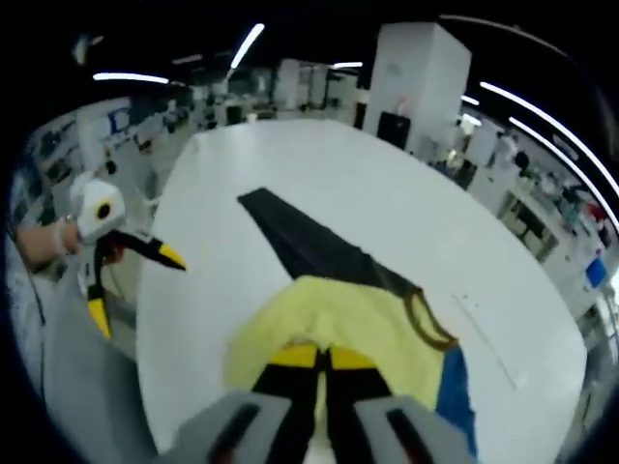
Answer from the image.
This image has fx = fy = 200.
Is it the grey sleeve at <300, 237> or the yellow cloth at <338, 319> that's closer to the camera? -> The yellow cloth is the nearer one.
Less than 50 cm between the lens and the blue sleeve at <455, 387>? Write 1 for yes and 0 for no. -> 1
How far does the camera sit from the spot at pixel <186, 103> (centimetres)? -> Roughly 329.7 cm from the viewpoint.
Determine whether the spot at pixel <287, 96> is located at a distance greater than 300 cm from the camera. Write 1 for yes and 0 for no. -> 1
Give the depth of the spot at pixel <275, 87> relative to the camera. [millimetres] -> The depth is 4235 mm.
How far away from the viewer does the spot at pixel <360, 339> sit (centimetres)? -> Somewhere near 26.7 cm.
